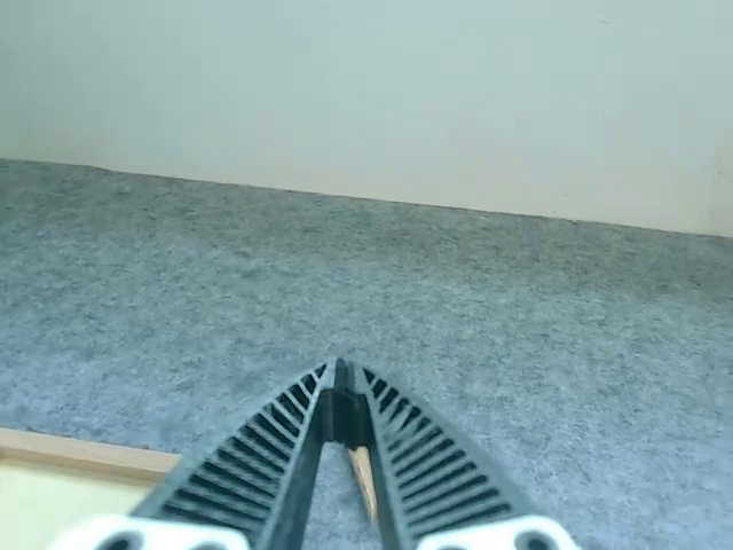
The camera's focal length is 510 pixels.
Between point (434, 204) and point (25, 490), the greater distance from the camera belongs to point (434, 204).
The segment joining the pale wall @ (367, 93) and point (667, 269) has a length of 26.6 cm.
From the camera's viewpoint, the closer of point (633, 338) and the pale wall @ (367, 93) is point (633, 338).
Looking through the camera, point (566, 300) is about 34.6 cm away.
In this image, the depth of point (283, 260) is roughly 37.2 cm.
The camera is separated from point (273, 136) by 44.6 cm.
